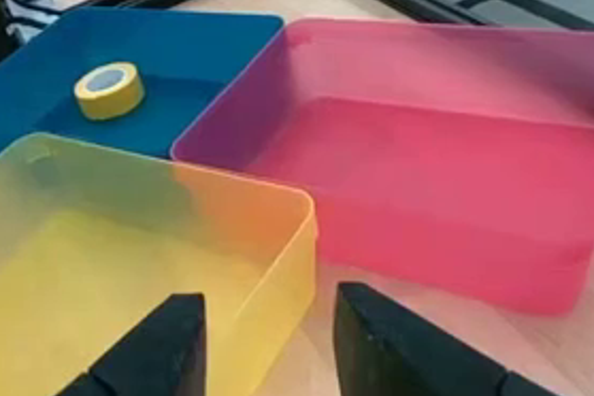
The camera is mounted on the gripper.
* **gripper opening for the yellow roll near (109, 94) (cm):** 5.7
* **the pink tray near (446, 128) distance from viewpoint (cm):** 50.0
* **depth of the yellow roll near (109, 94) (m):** 0.615
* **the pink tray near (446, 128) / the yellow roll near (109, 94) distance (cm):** 28.6
